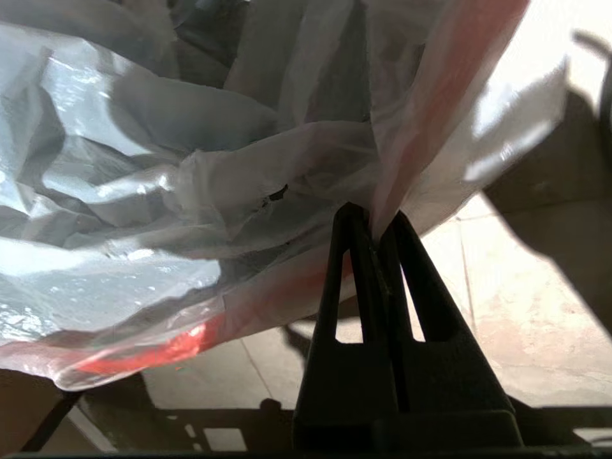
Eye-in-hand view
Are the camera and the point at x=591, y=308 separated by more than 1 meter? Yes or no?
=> No
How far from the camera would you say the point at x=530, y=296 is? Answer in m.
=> 0.438 meters
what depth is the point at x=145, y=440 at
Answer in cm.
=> 75.0 centimeters
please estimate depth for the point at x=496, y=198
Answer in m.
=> 0.390 meters
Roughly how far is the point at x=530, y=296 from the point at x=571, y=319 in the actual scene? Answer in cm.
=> 5.9 centimeters
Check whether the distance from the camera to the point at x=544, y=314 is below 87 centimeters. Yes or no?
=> Yes
